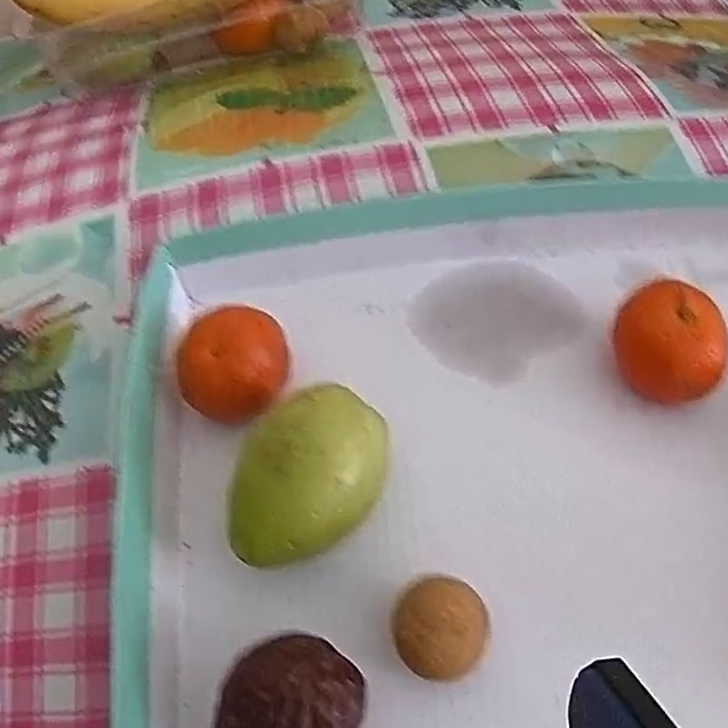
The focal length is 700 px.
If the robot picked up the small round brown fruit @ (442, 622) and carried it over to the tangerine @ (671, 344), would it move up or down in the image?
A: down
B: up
B: up
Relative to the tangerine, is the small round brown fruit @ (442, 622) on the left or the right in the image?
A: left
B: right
A: left
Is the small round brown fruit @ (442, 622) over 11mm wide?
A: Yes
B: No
A: Yes
